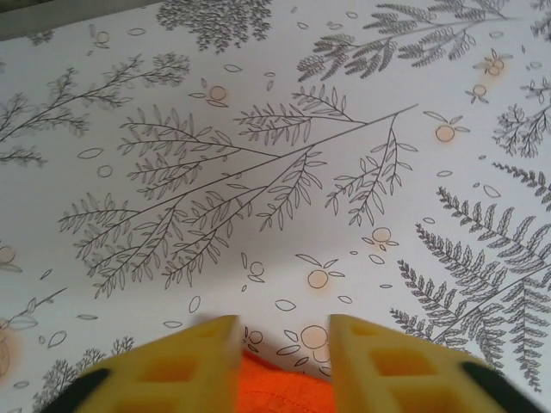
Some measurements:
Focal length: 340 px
Need depth of point <31, 280> from the camera. Round it. Point <31, 280> has a depth from the camera of 6 in.
Find the distance between point <406, 14> and point <45, 47>. Round it. The distance separating point <406, 14> and point <45, 47> is roughly 7 in.
What's the camera's distance to point <45, 47>? Round it. The scene depth at point <45, 47> is 6 in.
